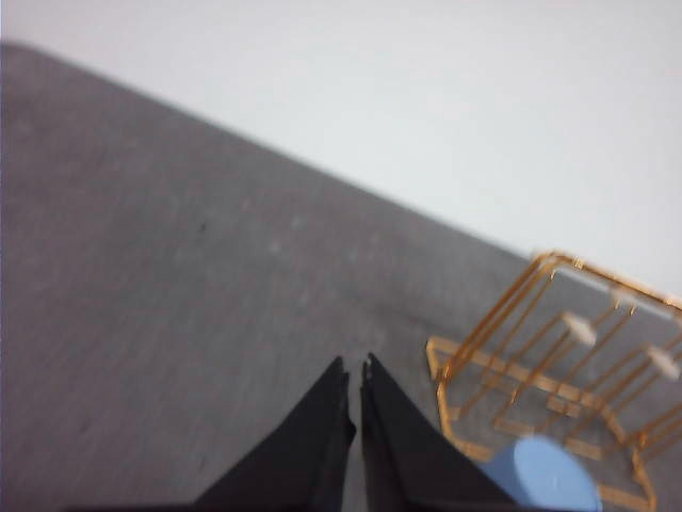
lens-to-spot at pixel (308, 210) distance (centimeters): 63.7
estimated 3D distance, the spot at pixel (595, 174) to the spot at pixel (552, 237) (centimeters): 12.2
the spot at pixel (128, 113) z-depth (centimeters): 63.1
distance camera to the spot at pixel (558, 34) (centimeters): 66.6
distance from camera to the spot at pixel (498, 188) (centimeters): 78.4
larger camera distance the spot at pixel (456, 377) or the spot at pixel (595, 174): spot at pixel (595, 174)
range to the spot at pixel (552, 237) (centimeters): 83.3
